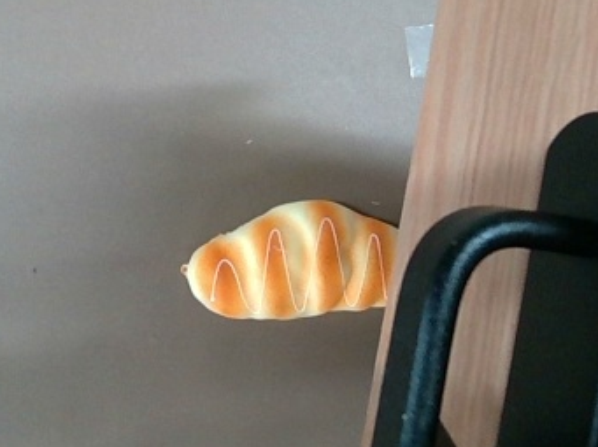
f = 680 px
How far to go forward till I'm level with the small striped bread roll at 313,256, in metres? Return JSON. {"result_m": 0.188}
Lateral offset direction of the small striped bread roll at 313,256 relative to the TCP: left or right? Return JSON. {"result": "right"}
